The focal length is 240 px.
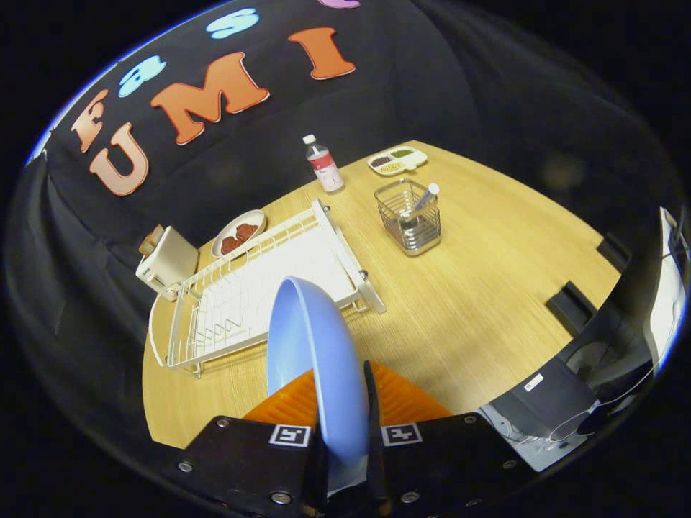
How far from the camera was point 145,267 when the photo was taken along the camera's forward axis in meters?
0.46

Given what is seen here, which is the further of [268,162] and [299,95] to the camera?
[268,162]

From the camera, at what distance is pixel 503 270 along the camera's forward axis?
0.924 ft

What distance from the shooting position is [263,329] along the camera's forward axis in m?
0.36

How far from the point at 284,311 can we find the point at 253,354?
0.627ft

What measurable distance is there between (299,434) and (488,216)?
442 millimetres

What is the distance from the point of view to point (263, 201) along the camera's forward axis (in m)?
0.80

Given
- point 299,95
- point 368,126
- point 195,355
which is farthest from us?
point 368,126

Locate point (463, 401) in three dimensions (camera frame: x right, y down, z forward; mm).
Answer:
(130, 176, 185)

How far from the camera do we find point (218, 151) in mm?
613

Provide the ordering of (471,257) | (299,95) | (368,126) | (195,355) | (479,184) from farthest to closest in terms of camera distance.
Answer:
1. (368,126)
2. (299,95)
3. (479,184)
4. (195,355)
5. (471,257)

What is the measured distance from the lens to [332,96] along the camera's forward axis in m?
0.58

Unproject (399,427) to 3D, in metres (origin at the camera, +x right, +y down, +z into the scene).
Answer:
(0.019, 0.067, 0.060)

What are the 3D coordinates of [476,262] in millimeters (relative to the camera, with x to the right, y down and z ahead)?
(194, 4, 310)

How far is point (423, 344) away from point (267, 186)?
2.455 ft

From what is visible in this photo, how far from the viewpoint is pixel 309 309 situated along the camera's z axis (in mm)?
114

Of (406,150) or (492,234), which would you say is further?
(406,150)

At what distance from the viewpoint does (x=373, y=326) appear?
29.8 cm

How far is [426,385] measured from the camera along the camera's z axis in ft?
0.71

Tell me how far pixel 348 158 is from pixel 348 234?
468mm

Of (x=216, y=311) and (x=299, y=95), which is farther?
(x=299, y=95)

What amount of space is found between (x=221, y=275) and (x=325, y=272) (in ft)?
0.95

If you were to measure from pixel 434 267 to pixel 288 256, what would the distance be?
29.2cm
